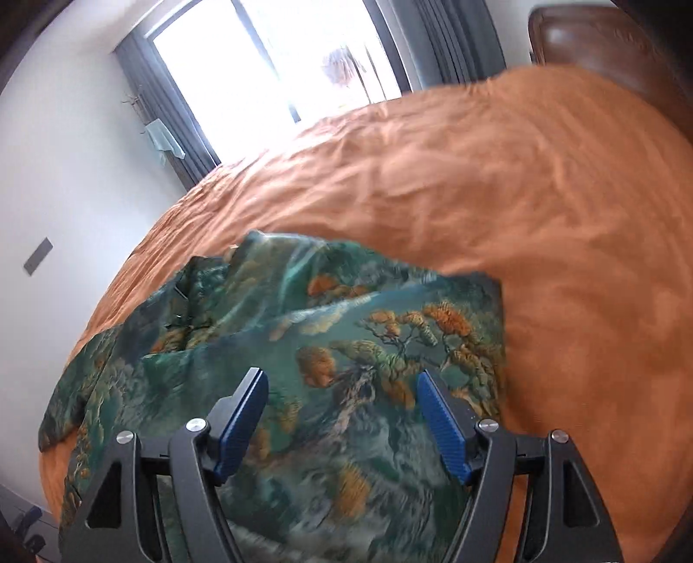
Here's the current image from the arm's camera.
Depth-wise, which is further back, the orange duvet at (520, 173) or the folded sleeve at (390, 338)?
The orange duvet is more distant.
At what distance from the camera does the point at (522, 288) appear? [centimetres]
Maybe 17.9cm.
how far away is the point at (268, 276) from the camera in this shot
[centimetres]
Looks like 26.6cm.
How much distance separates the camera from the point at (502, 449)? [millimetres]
The camera is 58mm from the point at (502, 449).
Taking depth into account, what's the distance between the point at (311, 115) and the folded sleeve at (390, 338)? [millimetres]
They're about 2432mm apart.
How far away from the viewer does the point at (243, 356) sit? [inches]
I'd say 7.1in.
